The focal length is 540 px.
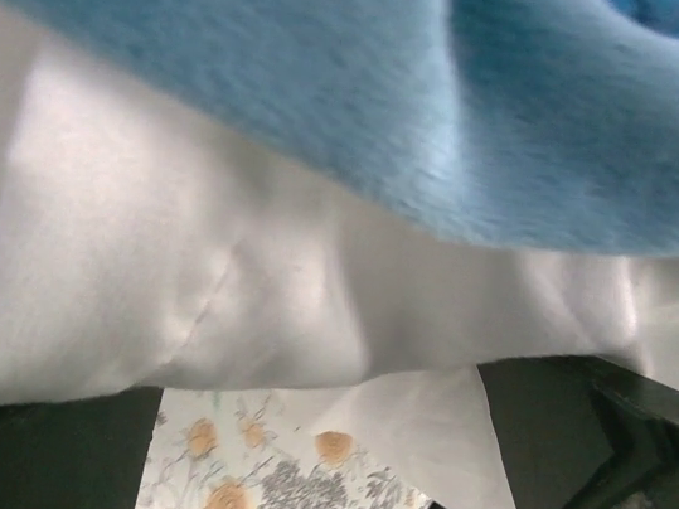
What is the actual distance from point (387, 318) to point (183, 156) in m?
0.05

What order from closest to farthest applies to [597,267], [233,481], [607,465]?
[607,465] < [597,267] < [233,481]

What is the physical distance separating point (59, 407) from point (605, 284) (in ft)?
0.33

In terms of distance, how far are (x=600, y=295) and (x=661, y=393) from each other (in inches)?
0.93

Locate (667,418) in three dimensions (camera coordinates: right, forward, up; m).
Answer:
(0.044, 0.073, -0.022)

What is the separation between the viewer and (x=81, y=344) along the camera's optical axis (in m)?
0.09

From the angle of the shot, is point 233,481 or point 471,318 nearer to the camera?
point 471,318

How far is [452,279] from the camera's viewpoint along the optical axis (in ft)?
0.34

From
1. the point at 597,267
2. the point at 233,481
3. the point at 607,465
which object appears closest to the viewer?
the point at 607,465

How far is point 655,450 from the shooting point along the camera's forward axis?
69 millimetres

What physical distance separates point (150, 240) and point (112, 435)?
4.5 cm

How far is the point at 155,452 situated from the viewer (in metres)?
0.25

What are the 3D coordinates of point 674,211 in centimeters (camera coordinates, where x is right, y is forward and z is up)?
(5.8, 9.4, 0.8)

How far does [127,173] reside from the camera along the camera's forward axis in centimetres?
8.9

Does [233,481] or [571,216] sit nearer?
[571,216]

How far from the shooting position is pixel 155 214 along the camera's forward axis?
9.1 centimetres

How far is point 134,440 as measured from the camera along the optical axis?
12.0 cm

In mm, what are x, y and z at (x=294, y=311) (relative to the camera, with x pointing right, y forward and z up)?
(-8, 100, -11)

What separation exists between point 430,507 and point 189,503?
257 millimetres

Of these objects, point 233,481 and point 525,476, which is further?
point 233,481

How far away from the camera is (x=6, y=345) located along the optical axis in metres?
0.08

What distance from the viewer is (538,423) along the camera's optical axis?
108 mm

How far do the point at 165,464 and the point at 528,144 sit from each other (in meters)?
0.23
